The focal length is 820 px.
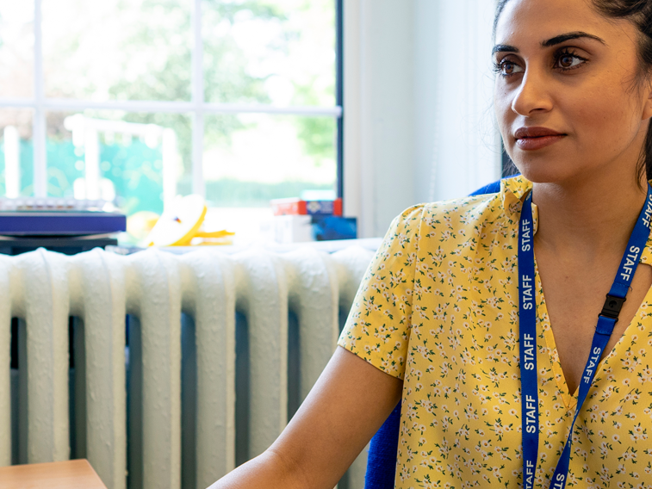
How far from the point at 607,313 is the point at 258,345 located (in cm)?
71

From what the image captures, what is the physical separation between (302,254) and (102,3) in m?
0.61

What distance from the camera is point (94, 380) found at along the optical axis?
1185 mm

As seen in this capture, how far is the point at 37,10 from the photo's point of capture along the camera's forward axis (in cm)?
144

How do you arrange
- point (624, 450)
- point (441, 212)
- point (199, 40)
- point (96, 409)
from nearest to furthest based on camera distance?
point (624, 450), point (441, 212), point (96, 409), point (199, 40)

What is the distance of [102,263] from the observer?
117 centimetres

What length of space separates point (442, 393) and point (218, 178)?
872 mm

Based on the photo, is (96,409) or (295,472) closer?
(295,472)

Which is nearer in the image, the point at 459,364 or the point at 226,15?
the point at 459,364

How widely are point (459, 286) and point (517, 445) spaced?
17 centimetres

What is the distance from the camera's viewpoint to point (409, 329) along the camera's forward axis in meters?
0.86

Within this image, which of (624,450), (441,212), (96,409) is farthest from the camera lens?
(96,409)

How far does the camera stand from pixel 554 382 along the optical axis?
79 centimetres

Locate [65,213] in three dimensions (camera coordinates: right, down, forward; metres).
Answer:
(-0.40, -0.05, 1.25)

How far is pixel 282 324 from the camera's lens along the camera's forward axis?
1.27 meters

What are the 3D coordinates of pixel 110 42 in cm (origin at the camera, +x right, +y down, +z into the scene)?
(-40, -37, 149)

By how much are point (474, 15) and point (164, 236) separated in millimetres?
705

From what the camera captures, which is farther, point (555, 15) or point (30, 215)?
point (30, 215)

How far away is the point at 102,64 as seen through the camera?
4.88 feet

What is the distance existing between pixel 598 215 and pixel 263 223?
81cm

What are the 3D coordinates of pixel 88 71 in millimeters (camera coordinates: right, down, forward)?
(-437, -319, 1480)

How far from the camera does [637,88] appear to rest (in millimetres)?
786

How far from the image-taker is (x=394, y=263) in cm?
89
